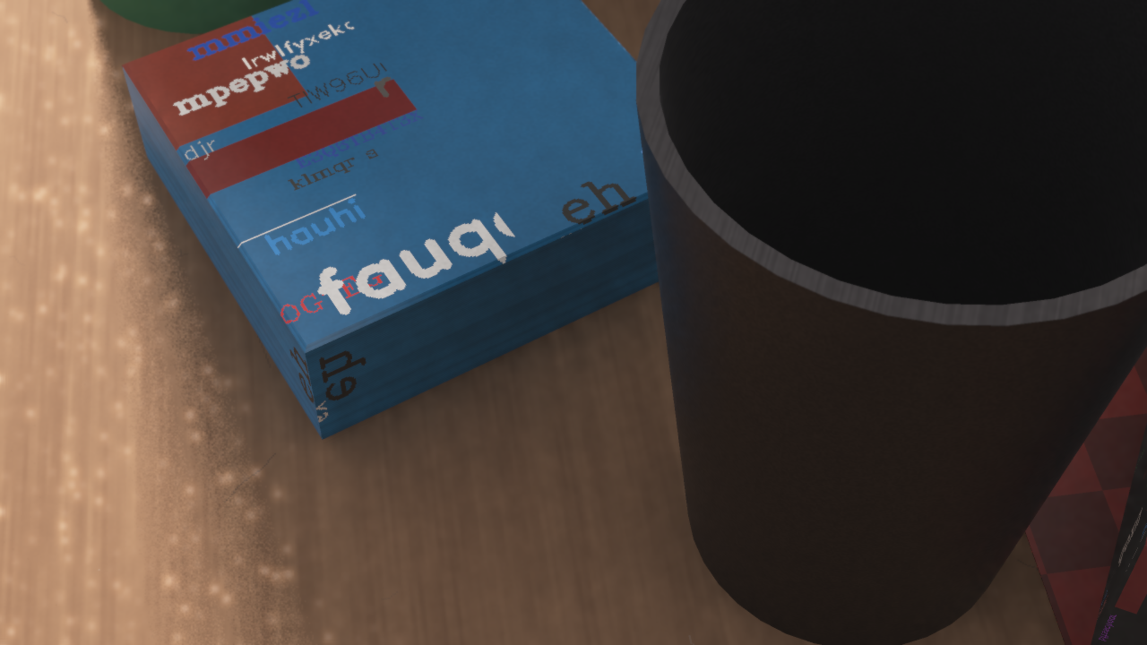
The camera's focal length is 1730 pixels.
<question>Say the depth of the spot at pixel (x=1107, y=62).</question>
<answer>around 24cm</answer>
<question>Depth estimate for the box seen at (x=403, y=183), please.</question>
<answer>around 31cm</answer>
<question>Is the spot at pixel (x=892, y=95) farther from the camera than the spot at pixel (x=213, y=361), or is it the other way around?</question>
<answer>the spot at pixel (x=213, y=361)</answer>
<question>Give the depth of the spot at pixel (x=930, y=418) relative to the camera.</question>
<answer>around 21cm</answer>
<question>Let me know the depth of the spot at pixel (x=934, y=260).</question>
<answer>around 28cm</answer>
